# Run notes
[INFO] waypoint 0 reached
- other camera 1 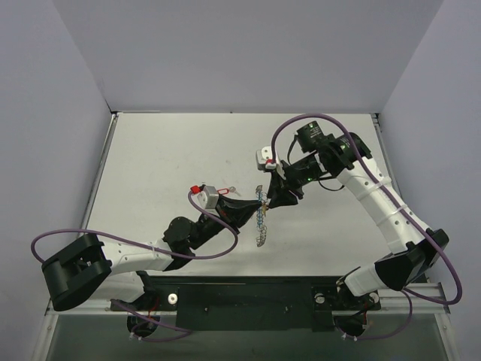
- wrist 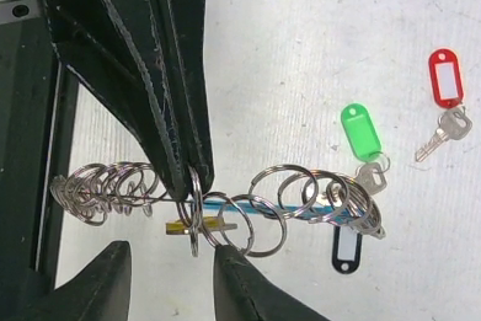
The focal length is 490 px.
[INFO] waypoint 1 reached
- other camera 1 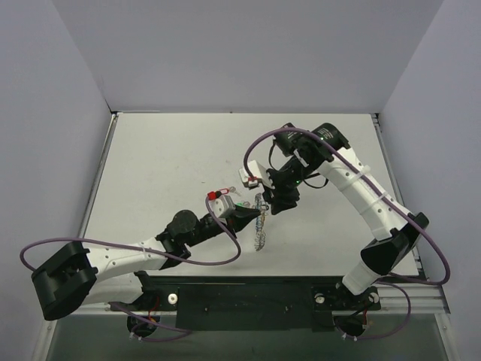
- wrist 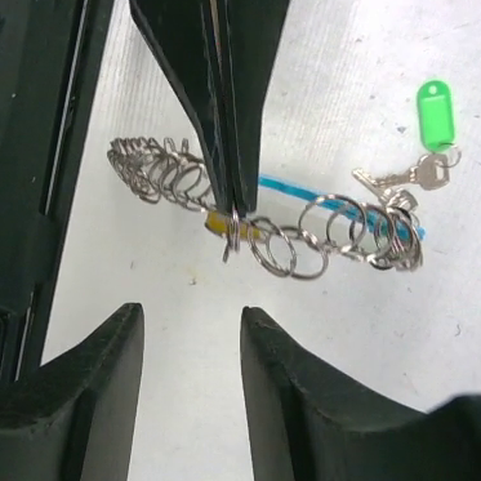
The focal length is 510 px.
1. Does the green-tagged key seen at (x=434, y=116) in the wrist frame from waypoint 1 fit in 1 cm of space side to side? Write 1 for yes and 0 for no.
0
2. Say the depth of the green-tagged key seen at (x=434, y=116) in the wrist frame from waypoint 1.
The depth is 35.5 cm.
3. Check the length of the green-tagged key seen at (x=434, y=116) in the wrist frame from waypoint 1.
around 5.1 cm
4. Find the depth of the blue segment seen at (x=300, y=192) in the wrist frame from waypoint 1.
The depth is 37.8 cm.
